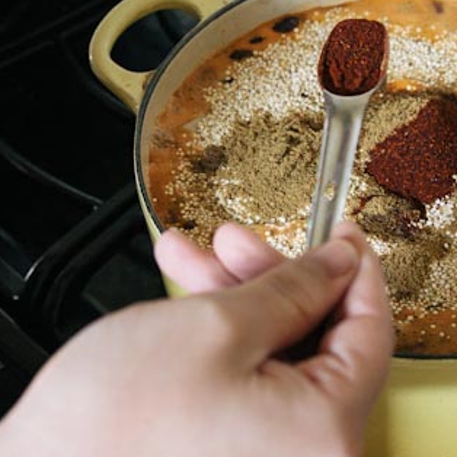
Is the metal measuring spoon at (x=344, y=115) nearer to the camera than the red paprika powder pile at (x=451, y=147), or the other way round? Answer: metal measuring spoon
